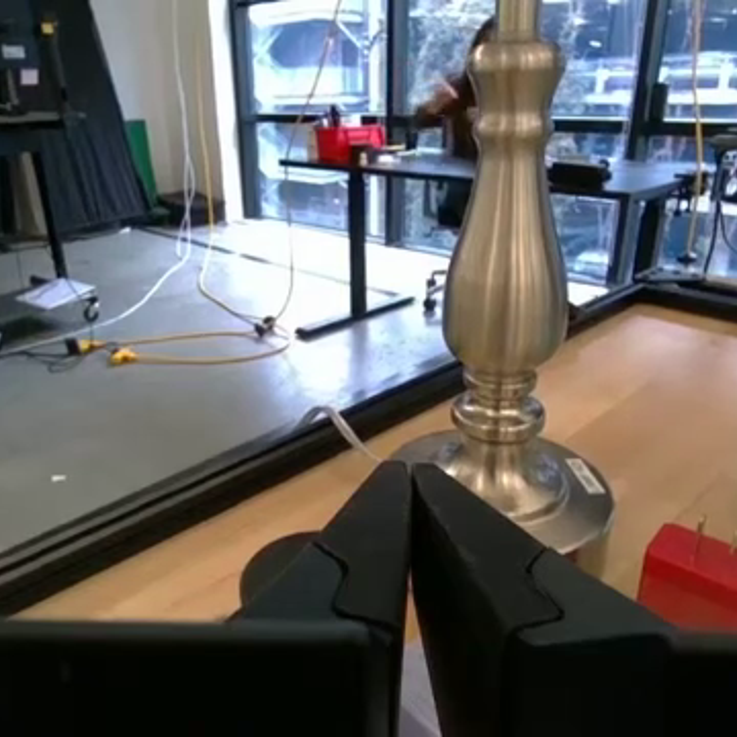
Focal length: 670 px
What move do the gripper fingers need, in their own frame, to reach the red plug block seen at (x=707, y=580), in cm?
Answer: right 13.5 centimeters; down 11.1 centimeters; forward 12.3 centimeters
